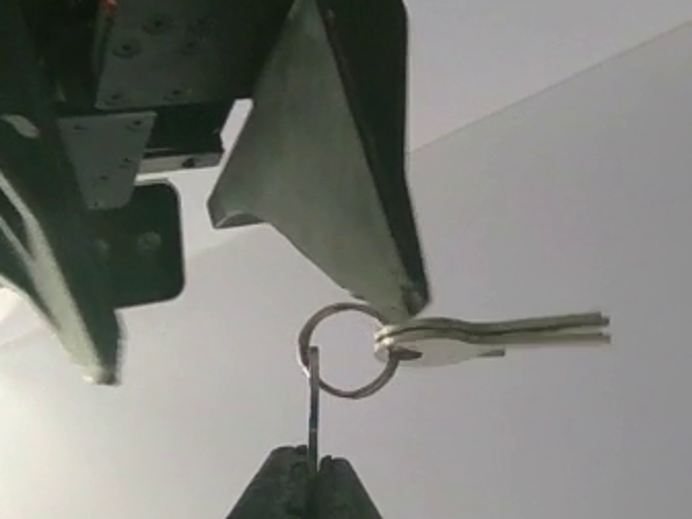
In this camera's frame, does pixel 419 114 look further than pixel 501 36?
Yes

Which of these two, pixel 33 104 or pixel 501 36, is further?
pixel 501 36

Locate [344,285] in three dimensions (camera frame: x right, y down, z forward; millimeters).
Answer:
(0, 6, 187)

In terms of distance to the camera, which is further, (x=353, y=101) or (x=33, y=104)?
(x=353, y=101)

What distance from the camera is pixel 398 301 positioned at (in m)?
0.169

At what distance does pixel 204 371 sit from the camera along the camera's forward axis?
0.920m

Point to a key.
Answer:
[314, 433]

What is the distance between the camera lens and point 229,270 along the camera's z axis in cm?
97.1

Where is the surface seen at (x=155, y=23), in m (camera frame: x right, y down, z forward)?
(-0.041, -0.050, 0.196)

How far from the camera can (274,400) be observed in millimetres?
869

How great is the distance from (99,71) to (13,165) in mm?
61

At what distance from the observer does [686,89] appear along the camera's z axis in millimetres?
869

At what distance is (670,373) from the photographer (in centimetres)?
73.4

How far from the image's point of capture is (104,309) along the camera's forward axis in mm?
144

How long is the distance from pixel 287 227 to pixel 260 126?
2.7 cm

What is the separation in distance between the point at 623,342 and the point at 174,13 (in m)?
0.643

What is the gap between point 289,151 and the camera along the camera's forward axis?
0.676ft

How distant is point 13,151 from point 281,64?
0.071 metres
